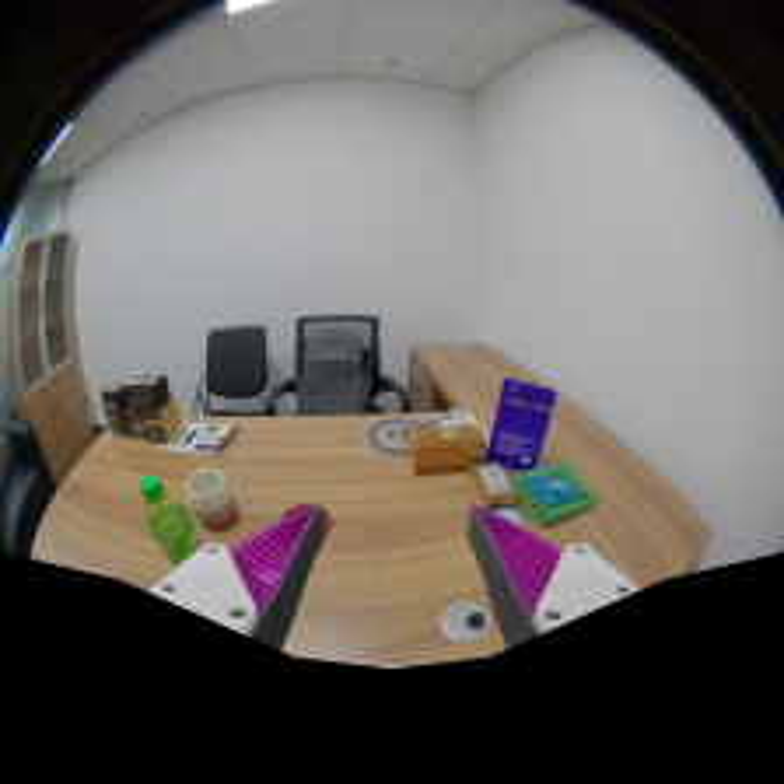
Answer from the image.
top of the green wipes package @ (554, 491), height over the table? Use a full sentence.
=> The top of the green wipes package @ (554, 491) is 38 mm above the table.
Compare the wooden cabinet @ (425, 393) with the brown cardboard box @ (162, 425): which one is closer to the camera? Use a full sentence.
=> The wooden cabinet @ (425, 393) and the brown cardboard box @ (162, 425) differ in depth, and the closer of them is the brown cardboard box.
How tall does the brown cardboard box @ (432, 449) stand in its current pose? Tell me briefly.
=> The brown cardboard box @ (432, 449) stands 78 mm high.
